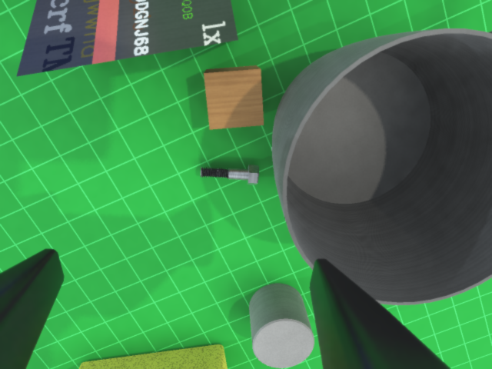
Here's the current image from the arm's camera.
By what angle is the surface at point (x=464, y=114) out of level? 84°
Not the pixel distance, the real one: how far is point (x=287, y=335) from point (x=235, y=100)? 4.8 in
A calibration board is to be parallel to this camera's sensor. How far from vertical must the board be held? 69°
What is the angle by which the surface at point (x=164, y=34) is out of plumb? 37°
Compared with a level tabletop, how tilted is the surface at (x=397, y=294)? 90°
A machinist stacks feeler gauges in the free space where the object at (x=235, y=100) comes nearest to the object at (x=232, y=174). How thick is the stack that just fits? 0.9 in
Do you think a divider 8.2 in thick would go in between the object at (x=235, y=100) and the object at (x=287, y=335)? no
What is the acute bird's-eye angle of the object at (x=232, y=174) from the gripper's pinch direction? 1°
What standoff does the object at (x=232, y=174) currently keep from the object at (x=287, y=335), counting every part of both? 2.5 in
